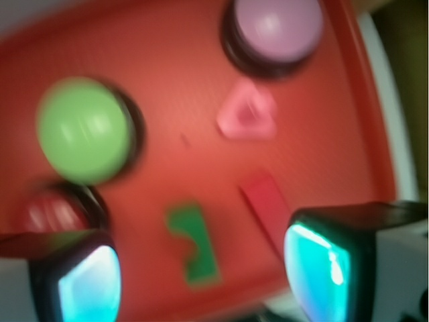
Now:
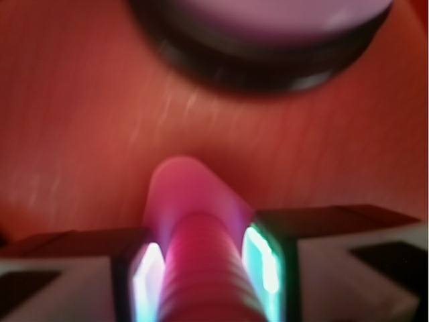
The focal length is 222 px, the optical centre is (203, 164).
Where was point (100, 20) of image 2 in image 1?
[205, 43]
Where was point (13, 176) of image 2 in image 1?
[153, 92]
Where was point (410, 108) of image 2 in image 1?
[322, 107]
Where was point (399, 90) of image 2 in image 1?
[317, 98]
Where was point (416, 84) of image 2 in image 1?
[327, 97]
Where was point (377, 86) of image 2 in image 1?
[307, 94]
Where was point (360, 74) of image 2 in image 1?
[300, 88]
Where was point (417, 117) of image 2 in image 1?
[325, 111]
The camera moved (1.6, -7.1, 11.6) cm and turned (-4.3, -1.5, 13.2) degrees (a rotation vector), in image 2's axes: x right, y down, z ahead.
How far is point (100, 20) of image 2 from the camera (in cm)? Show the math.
Same point in image 1: (205, 43)
Lens distortion: too large to triangulate
Depth ≈ 7.2 cm
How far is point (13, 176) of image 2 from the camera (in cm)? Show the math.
Same point in image 1: (153, 92)
Lens distortion: too large to triangulate
Depth ≈ 7.8 cm
